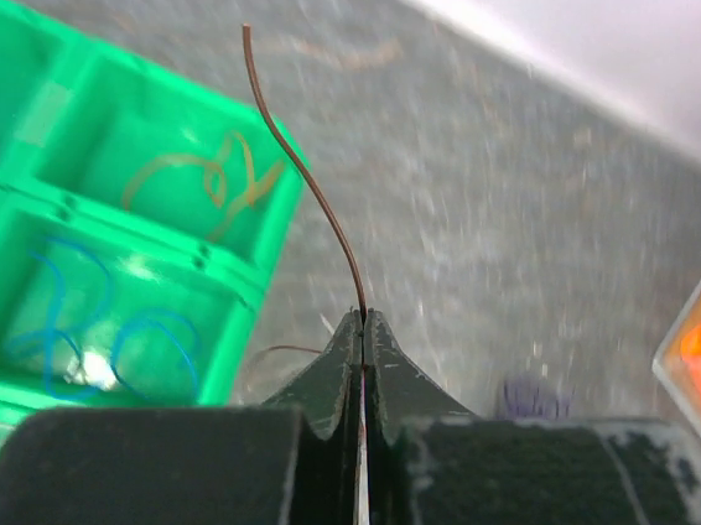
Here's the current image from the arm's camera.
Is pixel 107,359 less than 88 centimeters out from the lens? Yes
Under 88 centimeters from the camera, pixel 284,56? Yes
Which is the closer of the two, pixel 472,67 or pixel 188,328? Pixel 188,328
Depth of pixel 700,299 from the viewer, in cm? Around 60.7 centimeters
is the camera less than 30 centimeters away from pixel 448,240 No
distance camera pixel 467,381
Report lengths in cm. Around 48.0 centimeters
